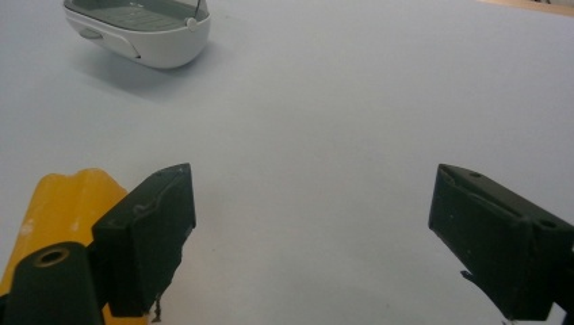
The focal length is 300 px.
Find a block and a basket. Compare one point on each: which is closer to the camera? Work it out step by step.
Block: pixel (61, 209), depth ≈ 12.8 cm
Basket: pixel (145, 31), depth ≈ 22.6 cm
Depths: 12.8 < 22.6
Answer: block
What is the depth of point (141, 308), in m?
0.066
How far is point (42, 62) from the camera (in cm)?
29.9
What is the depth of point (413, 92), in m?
0.245
